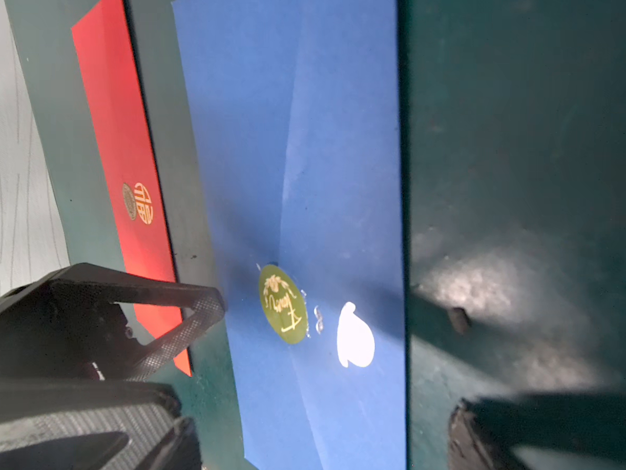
Determine if the end effector, advanced 5.6 inches along its pointing direction, would still be short of the red envelope. Write 1 for yes and 0 for no.
=> 1
How far ahead along the tool axis is the gold seal sticker at (282, 300) from the TCP (inches)? No need to be exact. Write numbers in words.
=> Two inches
What planar move lines the claw up with the red envelope, no forward motion (inches)? No need to be exact. Write numbers in words.
=> Left: five inches, up: four inches
is the gripper right of the gold seal sticker at (282, 300)
Write 1 for yes and 0 for no.
=> 1
